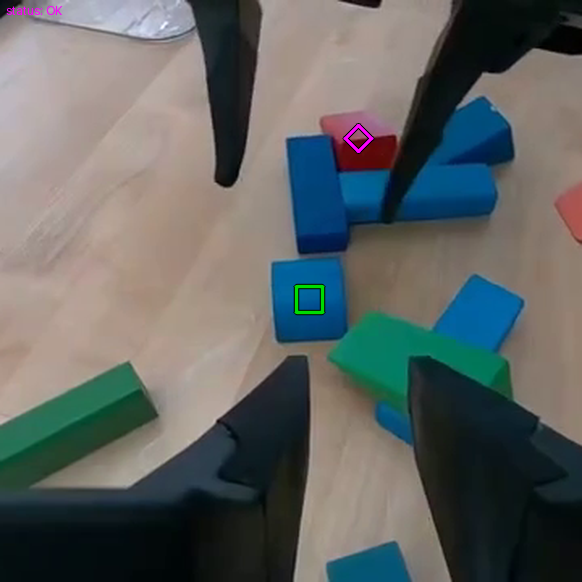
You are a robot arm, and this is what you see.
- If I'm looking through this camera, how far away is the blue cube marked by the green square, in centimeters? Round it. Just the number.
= 22
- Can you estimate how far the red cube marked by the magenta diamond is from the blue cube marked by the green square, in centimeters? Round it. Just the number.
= 10
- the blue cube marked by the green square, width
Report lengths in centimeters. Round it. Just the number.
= 3
